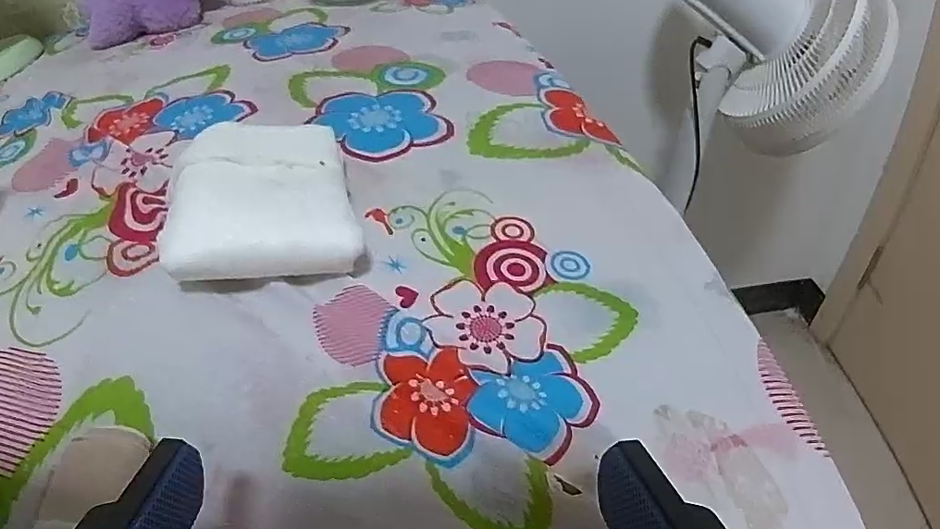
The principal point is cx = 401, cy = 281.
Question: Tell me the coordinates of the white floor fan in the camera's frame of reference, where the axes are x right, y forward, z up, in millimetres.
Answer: (435, 463, 258)

